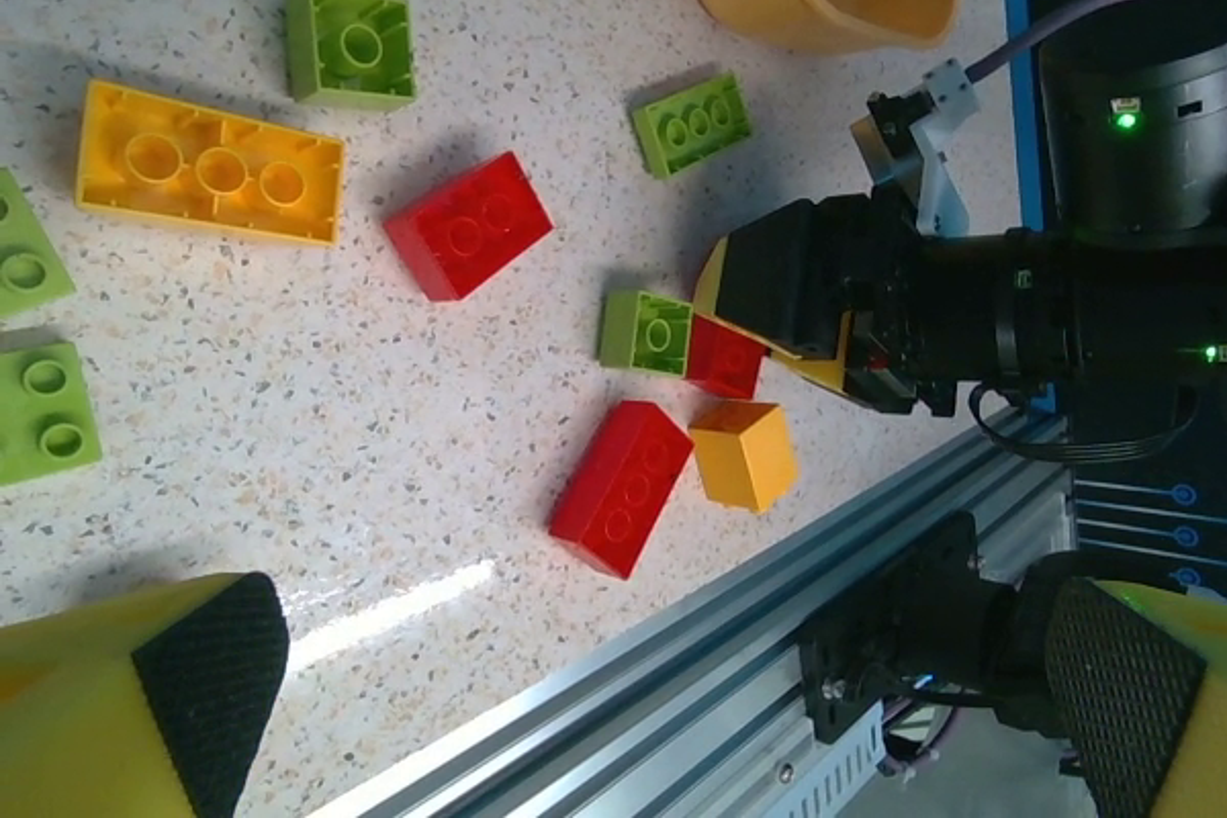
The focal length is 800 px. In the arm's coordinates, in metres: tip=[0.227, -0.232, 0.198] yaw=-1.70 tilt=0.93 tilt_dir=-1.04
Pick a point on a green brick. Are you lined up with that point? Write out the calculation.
Green brick: at (348, 35)
Spot straight below the gripper: (190, 464)
Error right in the picture ~ 0.035 m
Error up in the picture ~ 0.128 m
Picture right, in the arm's axes = (cos(yaw), sin(yaw)) = (cos(-1.70), sin(-1.70)) = (-0.129, -0.992)
Picture up, in the arm's axes = (-sin(yaw), cos(yaw)) = (0.992, -0.129)
Move = error right * picture right + error up * picture up = 0.035 * (-0.129, -0.992) + 0.128 * (0.992, -0.129) = (0.122, -0.051) m
Target = tip + move = (0.227, -0.232) + (0.122, -0.051) = (0.349, -0.283) m
Length of the move = sqrt(0.122**2 + (-0.051)**2) = 0.132 m
Lined up (within 0.02 m)? 0.132 >= 0.02, so no
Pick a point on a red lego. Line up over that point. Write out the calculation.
Red lego: at (461, 234)
Spot straight below the gripper: (190, 464)
Error right in the picture ~ 0.072 m
Error up in the picture ~ 0.071 m
Picture right, in the arm's axes = (cos(yaw), sin(yaw)) = (cos(-1.70), sin(-1.70)) = (-0.129, -0.992)
Picture up, in the arm's axes = (-sin(yaw), cos(yaw)) = (0.992, -0.129)
Move = error right * picture right + error up * picture up = 0.072 * (-0.129, -0.992) + 0.071 * (0.992, -0.129) = (0.061, -0.081) m
Target = tip + move = (0.227, -0.232) + (0.061, -0.081) = (0.288, -0.313) m
Length of the move = sqrt(0.061**2 + (-0.081)**2) = 0.101 m
Lined up to begin with (within 0.02 m)? 0.101 >= 0.02, so no
